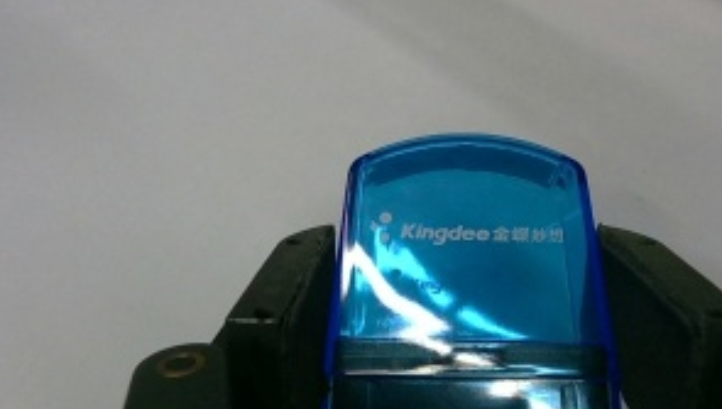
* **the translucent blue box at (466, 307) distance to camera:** 3.2 inches
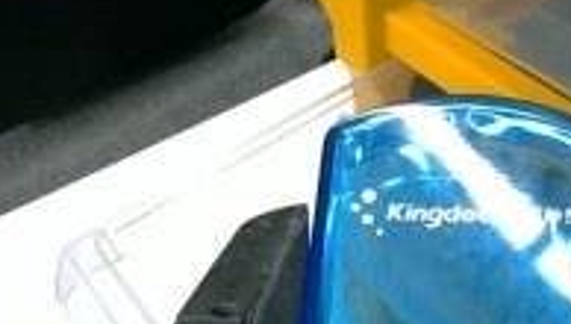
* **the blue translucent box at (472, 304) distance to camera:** 3.5 inches
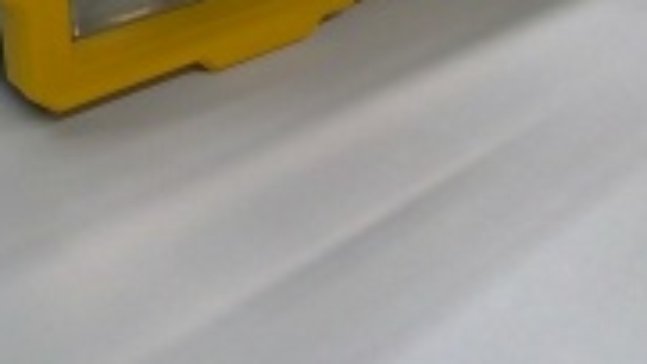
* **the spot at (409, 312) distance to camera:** 8.7 inches
